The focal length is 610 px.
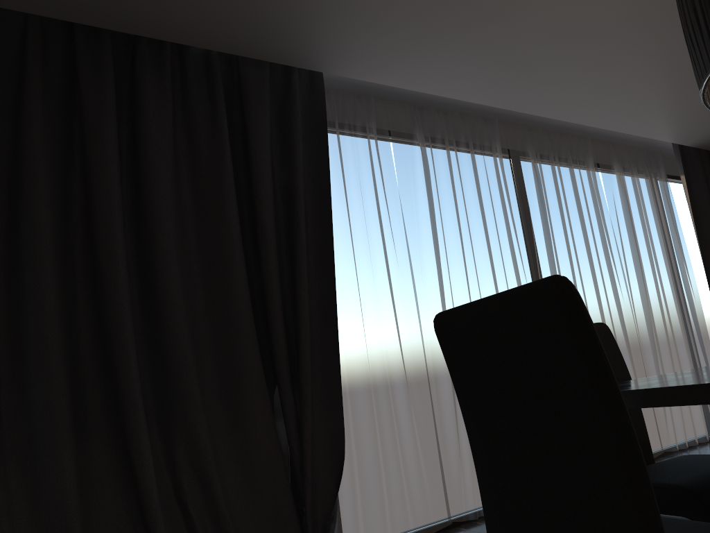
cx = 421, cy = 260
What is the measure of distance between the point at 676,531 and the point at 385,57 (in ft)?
8.56

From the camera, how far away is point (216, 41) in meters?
2.80

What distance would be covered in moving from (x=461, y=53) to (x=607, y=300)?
99.3 inches

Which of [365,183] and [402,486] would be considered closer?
[402,486]

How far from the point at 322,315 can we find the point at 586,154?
3.03 m

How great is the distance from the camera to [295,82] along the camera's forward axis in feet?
11.0

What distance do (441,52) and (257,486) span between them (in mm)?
2312

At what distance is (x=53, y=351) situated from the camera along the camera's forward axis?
232 centimetres

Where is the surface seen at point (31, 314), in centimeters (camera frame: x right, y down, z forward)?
(-149, 21, 233)

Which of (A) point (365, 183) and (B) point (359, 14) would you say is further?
(A) point (365, 183)

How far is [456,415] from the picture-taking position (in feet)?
12.1

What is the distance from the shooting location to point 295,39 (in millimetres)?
2875

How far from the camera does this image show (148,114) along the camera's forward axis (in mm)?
2829

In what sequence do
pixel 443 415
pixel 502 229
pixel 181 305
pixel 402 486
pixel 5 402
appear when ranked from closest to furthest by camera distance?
pixel 5 402
pixel 181 305
pixel 402 486
pixel 443 415
pixel 502 229

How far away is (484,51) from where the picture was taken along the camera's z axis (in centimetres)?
324

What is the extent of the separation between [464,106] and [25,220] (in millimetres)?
2807

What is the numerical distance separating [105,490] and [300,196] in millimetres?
1597

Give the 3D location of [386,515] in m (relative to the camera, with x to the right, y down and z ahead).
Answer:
(-0.19, 1.36, 3.26)

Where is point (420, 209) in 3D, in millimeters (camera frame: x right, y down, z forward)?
(-10, -330, 3990)

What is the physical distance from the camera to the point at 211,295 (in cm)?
288

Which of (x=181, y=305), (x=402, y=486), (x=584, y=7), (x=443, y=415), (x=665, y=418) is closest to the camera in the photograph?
(x=181, y=305)

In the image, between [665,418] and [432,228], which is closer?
[432,228]

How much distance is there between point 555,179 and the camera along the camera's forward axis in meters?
4.82
